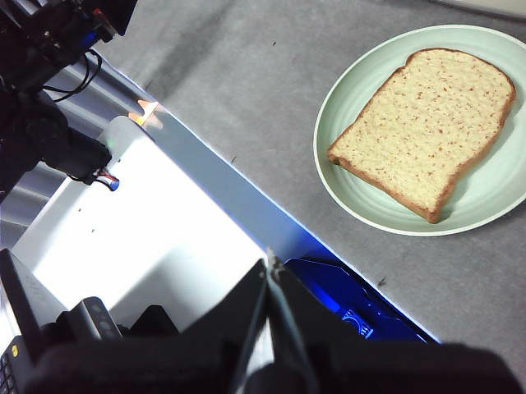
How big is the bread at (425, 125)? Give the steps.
True span: about 14.1 cm
Edges: (380, 188), (475, 57)
Span in pixels = sqrt((475 - 380)^2 + (188 - 57)^2) = 162 px
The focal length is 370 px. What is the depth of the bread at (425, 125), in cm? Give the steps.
Distance from the camera = focal length * true span / span in pixels = 370 * 14.1 / 162 = 32.2 cm
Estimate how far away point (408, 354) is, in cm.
5.6
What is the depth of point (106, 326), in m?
0.33
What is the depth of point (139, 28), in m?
0.62
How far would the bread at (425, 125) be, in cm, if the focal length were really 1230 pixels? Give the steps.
Distance from the camera = focal length * true span / span in pixels = 1230 * 14.1 / 162 = 107.1 cm
